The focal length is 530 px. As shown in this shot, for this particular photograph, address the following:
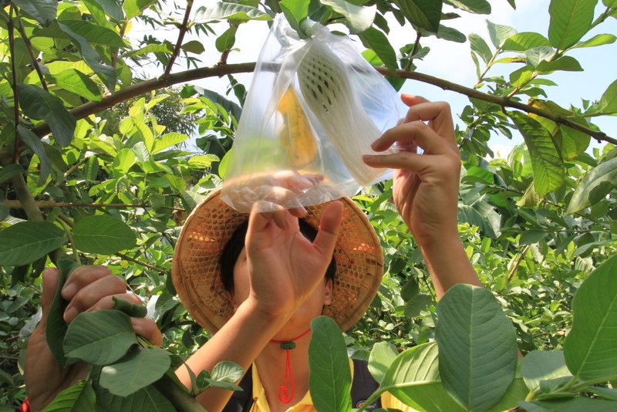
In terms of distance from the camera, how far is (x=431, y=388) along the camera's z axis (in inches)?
13.9

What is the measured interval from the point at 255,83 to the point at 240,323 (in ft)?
1.35

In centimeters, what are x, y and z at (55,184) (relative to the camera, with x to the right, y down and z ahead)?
(-60, -5, 126)

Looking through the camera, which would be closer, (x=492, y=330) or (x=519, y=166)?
(x=492, y=330)

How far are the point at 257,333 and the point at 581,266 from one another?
2.07 metres

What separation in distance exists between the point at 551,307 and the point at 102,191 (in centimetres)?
198

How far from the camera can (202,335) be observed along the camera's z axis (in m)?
1.60

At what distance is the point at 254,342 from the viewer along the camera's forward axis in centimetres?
93

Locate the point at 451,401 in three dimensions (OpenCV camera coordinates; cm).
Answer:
(9, 13, 34)

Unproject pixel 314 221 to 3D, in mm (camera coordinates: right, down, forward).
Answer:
(16, 41, 1462)

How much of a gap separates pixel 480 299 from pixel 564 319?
239 cm

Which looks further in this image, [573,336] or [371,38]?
[371,38]

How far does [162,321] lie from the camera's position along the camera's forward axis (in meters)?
1.45

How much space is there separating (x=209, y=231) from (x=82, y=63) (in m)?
0.50

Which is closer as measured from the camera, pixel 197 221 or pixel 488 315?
pixel 488 315

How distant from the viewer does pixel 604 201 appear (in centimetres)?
125

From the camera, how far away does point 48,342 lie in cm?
57

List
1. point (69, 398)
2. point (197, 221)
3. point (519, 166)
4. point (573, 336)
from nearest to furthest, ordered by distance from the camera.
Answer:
point (573, 336) < point (69, 398) < point (197, 221) < point (519, 166)

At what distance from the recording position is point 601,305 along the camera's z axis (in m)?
0.30

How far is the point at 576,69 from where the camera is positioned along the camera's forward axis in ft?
2.69

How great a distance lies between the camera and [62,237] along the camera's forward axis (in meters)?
0.69

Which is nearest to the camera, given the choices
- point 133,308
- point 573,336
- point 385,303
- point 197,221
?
point 573,336

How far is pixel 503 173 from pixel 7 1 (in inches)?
47.9
